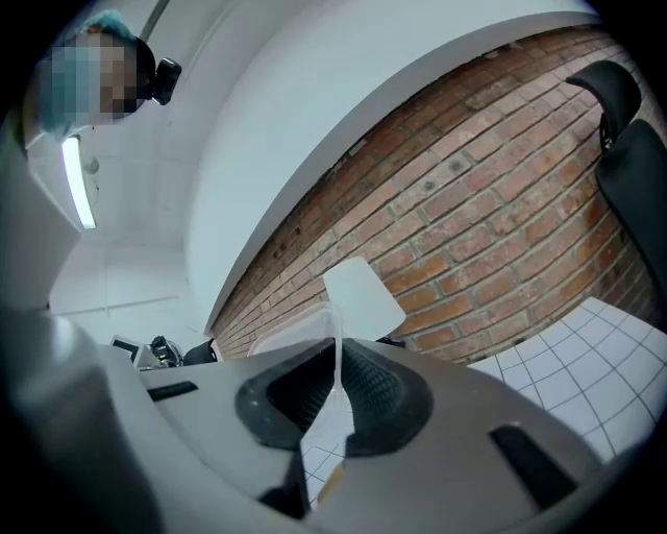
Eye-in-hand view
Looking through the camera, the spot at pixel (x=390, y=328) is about 11.2 in away.
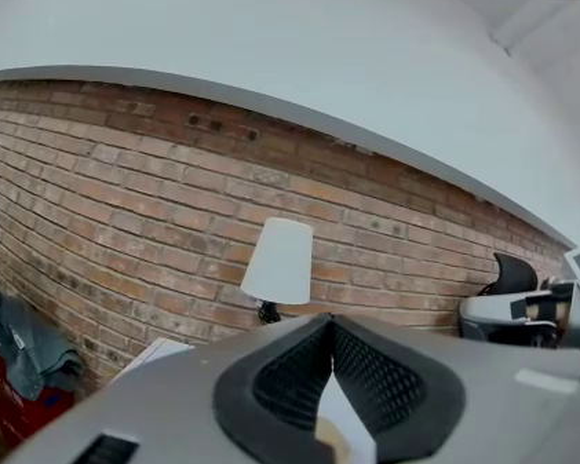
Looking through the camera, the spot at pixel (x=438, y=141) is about 20.6 in away.
